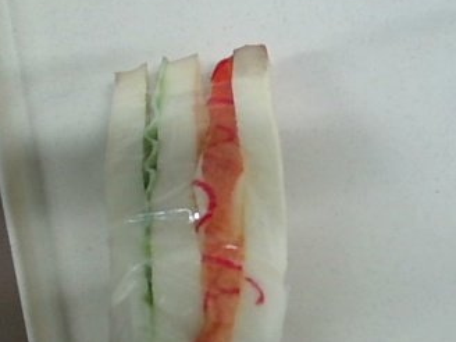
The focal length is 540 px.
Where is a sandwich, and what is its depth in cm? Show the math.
Pixel: (195, 259)
Edges: (112, 272), (286, 267)
Span in pixels = √((286 − 112)² + (272 − 267)²) = 174 px
Real span ≈ 4.4 cm
Distance from the camera = focal length × real span / span in pixels = 540 × 4.4 / 174 = 13.7 cm
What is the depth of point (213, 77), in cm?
17.9
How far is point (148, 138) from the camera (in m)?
0.162
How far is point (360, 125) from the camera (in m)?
0.204
